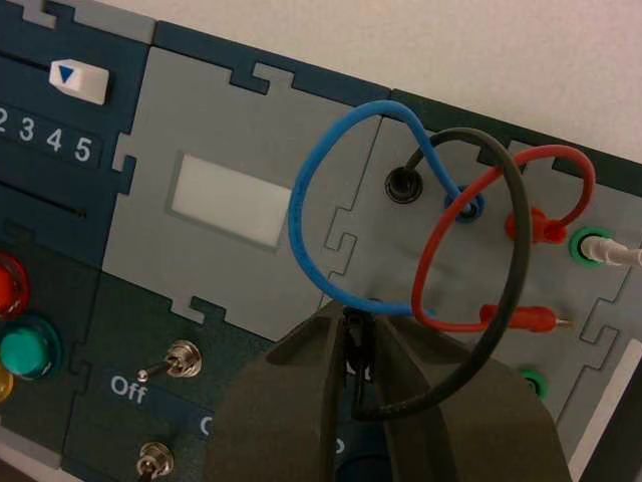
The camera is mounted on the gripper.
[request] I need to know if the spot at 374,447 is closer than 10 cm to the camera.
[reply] no
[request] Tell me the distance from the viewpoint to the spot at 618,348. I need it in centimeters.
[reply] 14.7 cm
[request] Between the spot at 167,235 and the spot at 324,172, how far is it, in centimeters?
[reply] 7.3 cm
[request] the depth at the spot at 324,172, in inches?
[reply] 6.4 in
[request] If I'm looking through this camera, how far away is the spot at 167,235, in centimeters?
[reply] 18.1 cm
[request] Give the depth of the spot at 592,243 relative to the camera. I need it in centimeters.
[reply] 13.6 cm
